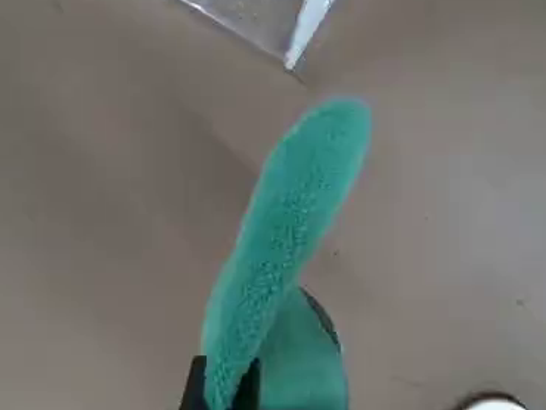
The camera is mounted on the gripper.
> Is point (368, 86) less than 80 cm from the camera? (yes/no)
yes
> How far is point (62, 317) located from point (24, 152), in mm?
about 165 mm
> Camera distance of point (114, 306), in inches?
about 21.5 in
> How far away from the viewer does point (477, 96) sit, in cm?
about 46.4 cm
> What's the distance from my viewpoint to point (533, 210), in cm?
about 46.6 cm
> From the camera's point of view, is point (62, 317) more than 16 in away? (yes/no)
yes
